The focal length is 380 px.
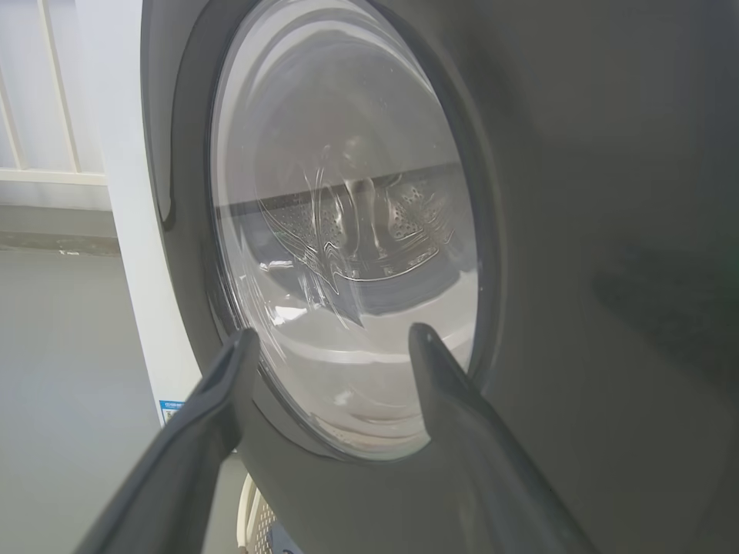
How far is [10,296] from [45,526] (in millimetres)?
695

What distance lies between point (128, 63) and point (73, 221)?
996 millimetres

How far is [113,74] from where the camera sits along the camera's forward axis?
13.18 inches

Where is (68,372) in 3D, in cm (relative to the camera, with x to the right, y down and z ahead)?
(-58.8, 18.9, 71.0)

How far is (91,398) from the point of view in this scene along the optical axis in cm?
66.6

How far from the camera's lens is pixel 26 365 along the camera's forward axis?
707mm

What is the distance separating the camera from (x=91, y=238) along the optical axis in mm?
1074

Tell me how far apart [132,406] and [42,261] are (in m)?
0.737

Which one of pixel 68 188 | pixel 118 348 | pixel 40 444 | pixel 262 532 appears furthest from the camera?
pixel 68 188

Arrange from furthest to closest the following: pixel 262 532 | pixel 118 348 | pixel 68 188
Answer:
pixel 68 188
pixel 118 348
pixel 262 532

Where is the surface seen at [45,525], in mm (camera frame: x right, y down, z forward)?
(-431, 333, 474)

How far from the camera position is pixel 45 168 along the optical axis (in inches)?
39.21

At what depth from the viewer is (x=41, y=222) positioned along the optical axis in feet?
3.447

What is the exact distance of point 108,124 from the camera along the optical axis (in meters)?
0.355

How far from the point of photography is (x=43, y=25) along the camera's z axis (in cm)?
82.2

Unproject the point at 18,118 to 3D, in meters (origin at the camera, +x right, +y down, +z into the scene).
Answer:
(-0.926, -0.421, 0.919)

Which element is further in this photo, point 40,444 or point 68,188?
point 68,188

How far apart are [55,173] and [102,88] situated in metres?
0.925

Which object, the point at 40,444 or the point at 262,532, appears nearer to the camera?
the point at 262,532

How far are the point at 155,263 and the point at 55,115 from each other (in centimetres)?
86.5

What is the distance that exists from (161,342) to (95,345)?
435 millimetres

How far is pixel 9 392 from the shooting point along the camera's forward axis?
0.647m

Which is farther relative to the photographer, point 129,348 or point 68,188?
point 68,188
